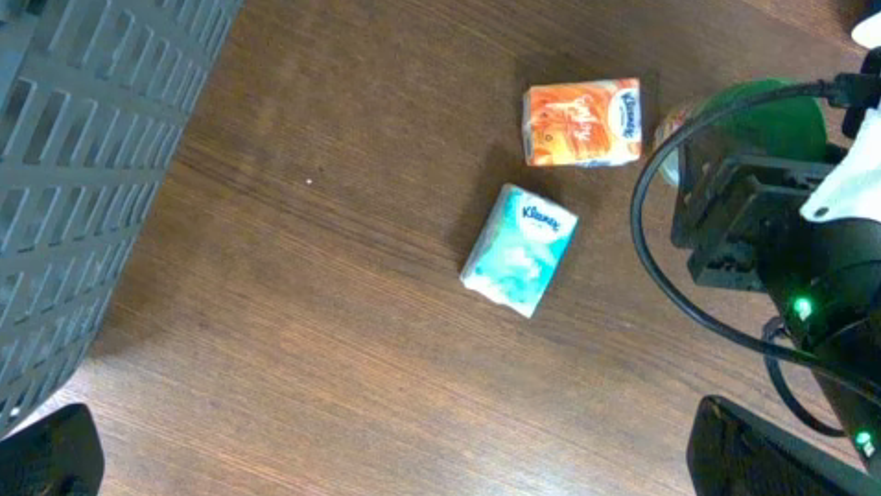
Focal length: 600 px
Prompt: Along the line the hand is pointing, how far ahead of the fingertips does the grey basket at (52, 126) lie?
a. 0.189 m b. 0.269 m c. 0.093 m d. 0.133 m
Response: d

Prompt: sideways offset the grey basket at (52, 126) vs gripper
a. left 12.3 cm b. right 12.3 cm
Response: a

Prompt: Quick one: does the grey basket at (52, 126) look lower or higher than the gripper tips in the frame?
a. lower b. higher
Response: b

